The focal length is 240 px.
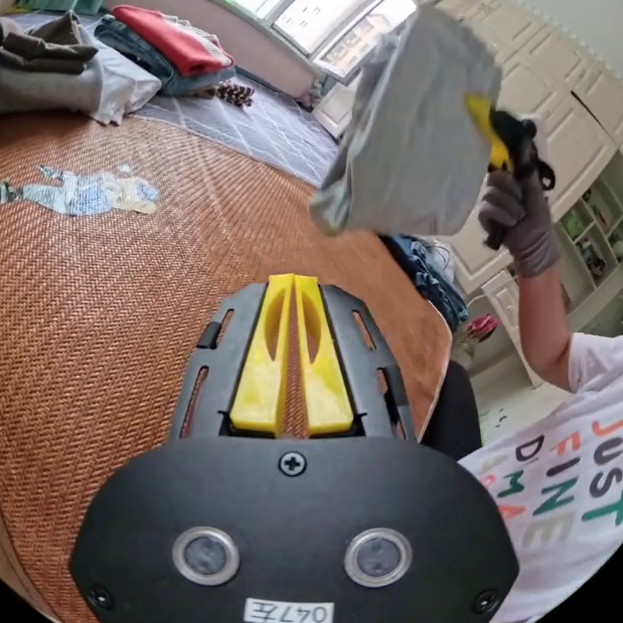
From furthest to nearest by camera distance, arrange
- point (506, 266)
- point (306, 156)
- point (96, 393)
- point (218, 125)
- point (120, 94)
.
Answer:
point (506, 266)
point (306, 156)
point (218, 125)
point (120, 94)
point (96, 393)

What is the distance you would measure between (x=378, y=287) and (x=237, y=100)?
0.98m

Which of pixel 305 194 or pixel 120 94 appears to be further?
pixel 305 194

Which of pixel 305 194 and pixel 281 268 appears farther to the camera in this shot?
pixel 305 194

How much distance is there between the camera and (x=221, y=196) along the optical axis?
0.40m

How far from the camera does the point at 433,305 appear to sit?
1016 millimetres

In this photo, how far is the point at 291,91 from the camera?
183.3 centimetres

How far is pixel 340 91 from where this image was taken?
1.77 m

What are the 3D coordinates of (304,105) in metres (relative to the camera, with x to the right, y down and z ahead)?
(-0.048, -2.184, 1.996)

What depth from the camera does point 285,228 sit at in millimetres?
512

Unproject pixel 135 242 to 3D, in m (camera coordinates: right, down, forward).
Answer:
(-0.206, -0.075, 0.230)

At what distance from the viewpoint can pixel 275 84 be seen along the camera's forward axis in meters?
1.67

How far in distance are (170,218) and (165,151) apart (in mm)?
190

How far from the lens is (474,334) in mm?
1555

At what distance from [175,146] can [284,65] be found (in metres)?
2.29

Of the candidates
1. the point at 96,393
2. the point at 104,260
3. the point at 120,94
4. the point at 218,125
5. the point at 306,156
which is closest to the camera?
the point at 96,393

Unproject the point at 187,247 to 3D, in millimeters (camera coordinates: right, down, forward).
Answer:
(-165, -82, 288)

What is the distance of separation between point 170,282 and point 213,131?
53.9 cm

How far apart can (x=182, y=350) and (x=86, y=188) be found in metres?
0.25

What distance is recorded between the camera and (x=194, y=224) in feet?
1.03

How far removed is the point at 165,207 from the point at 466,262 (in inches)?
74.86

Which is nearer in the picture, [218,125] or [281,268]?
[281,268]

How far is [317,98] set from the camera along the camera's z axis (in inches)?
77.13
